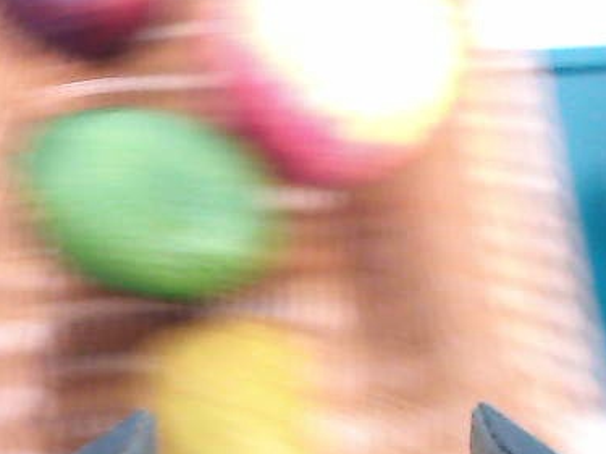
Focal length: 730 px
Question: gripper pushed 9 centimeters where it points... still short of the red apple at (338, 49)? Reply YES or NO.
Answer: YES.

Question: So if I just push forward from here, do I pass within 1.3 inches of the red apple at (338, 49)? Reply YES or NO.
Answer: NO.

